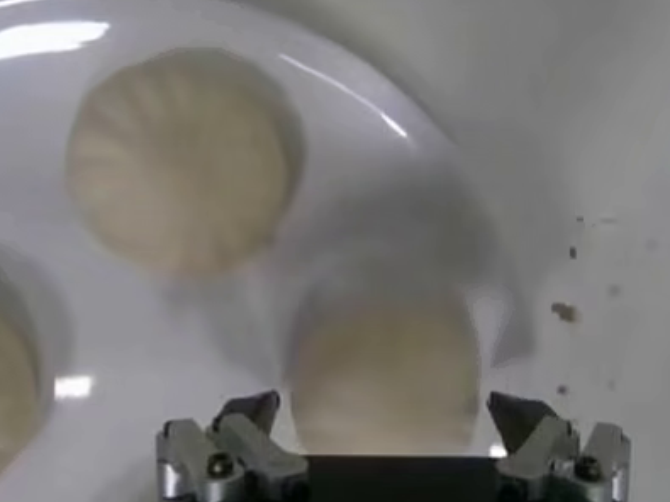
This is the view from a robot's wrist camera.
Input: Report the depth difference of the spot at (301,19) with respect to the spot at (68,16). [cm] Format: JSON
Output: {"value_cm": 4.2}
Input: depth from camera for the spot at (14,472)
[cm] Format: JSON
Output: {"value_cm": 21.4}
Input: I'm trying to tell which is farther from the camera, the spot at (424,82) or the spot at (182,7). Format: JSON
Output: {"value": "spot at (424,82)"}
Input: please estimate depth for the spot at (496,253)
[cm] Format: JSON
Output: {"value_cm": 24.6}
Input: In three-dimensional space, how far apart are the spot at (14,472) and the spot at (182,7) in cm? Format: JSON
Output: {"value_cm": 18.6}
Input: Does the spot at (294,323) fall at a range of less than 60 cm from the camera? Format: JSON
Output: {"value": true}
